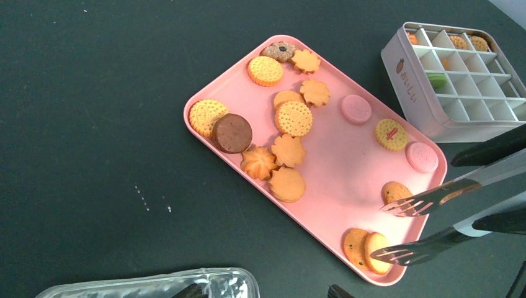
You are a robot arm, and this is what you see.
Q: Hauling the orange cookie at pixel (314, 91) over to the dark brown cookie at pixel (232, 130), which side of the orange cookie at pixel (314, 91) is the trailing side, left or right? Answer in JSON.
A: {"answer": "right"}
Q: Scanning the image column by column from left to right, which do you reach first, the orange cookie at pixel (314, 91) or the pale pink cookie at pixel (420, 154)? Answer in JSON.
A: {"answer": "the orange cookie"}
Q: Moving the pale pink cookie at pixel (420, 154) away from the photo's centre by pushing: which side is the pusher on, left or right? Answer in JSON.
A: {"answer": "left"}
